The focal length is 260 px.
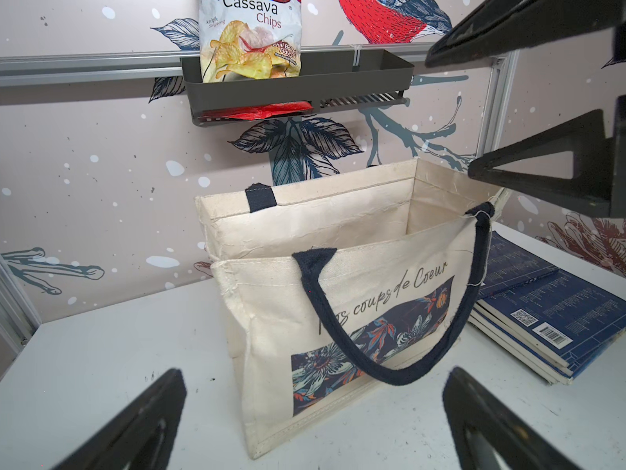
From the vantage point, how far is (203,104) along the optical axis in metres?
0.382

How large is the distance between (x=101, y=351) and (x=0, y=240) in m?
0.278

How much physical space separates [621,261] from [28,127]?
47.40 inches

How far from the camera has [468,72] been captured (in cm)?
70.0

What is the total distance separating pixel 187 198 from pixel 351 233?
1.262ft

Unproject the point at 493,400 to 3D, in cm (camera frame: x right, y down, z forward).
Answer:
(5.0, 4.3, 7.3)

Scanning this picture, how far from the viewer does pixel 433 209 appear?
0.401 meters

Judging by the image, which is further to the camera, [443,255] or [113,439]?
[443,255]

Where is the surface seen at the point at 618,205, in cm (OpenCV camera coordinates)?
(17.0, -1.6, 14.6)

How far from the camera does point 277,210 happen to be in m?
0.351

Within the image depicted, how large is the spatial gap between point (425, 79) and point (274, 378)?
727mm

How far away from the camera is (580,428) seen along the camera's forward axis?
1.039 feet

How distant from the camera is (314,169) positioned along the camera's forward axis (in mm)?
666

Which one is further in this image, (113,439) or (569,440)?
(569,440)

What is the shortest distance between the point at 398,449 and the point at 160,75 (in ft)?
2.062

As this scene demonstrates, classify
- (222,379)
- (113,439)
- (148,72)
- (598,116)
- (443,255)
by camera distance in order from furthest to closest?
(148,72) → (222,379) → (443,255) → (598,116) → (113,439)

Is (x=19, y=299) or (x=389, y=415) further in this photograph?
(x=19, y=299)

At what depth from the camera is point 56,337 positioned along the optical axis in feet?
1.617

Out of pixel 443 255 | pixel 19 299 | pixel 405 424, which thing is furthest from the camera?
pixel 19 299

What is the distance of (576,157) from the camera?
0.548 ft

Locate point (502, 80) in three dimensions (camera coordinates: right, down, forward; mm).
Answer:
(513, -393, 707)

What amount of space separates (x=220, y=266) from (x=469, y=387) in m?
0.168

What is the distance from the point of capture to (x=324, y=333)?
253 millimetres
